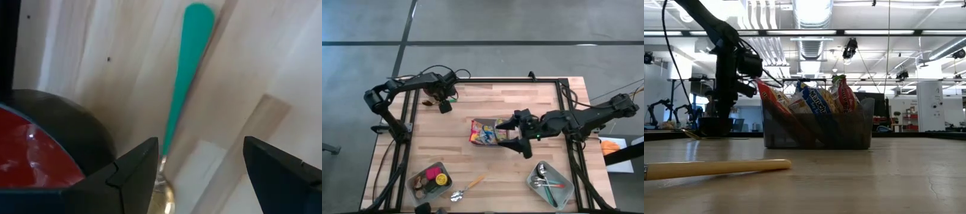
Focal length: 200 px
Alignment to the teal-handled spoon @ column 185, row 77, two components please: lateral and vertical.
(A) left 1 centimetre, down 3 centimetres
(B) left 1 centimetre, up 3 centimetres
(B)
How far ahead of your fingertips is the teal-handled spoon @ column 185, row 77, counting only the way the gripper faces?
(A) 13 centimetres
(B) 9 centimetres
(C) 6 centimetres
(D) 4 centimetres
(D)
